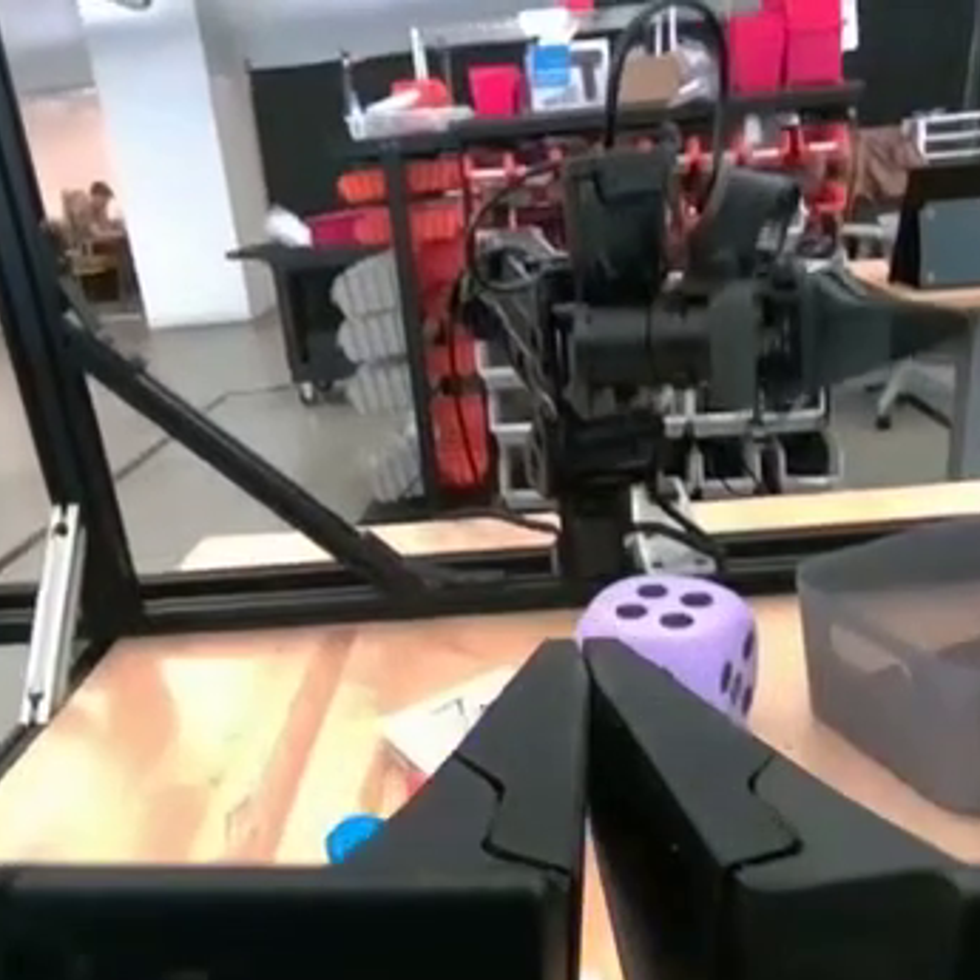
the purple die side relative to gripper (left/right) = right
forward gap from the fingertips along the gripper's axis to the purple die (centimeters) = 32.8
